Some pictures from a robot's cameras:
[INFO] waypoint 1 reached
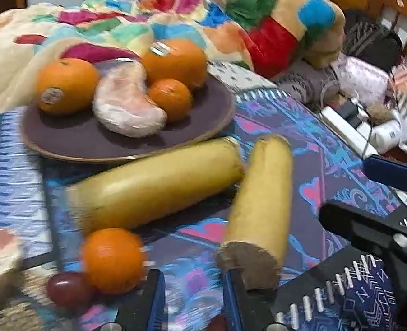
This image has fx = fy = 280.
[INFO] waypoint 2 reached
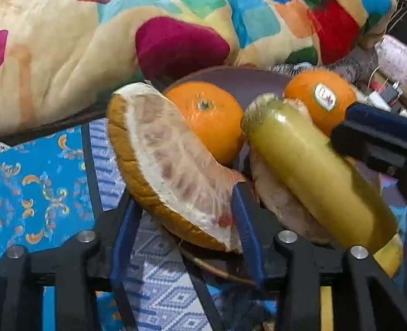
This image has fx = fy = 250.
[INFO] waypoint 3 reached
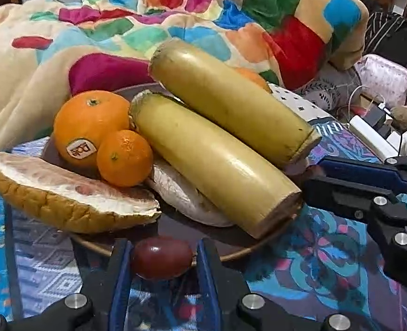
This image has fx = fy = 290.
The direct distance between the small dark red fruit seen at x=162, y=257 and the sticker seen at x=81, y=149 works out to 9.5 centimetres.
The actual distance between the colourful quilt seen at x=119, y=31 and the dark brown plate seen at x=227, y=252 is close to 52.7 centimetres.
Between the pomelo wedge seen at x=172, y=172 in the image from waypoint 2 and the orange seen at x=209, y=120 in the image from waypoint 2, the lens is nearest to the pomelo wedge.
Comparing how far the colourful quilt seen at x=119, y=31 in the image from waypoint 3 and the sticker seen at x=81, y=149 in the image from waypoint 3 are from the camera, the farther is the colourful quilt.
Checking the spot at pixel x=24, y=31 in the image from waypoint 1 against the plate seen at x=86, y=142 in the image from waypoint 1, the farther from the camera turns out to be the spot at pixel x=24, y=31 in the image from waypoint 1.
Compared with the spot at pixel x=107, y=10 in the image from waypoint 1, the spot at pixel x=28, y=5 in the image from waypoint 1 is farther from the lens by 56.4 centimetres.
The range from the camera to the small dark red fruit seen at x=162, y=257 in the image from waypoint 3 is 11.0 centimetres.
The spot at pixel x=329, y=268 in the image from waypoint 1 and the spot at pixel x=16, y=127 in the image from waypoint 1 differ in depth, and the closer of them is the spot at pixel x=329, y=268 in the image from waypoint 1.
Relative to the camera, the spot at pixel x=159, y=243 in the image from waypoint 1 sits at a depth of 15.2 centimetres.
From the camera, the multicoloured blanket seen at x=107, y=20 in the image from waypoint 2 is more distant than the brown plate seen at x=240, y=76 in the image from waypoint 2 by 7.4 centimetres.
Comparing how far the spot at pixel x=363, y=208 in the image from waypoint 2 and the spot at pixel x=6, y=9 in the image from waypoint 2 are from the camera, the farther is the spot at pixel x=6, y=9 in the image from waypoint 2.
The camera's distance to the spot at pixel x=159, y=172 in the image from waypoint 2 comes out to 10.0 centimetres.
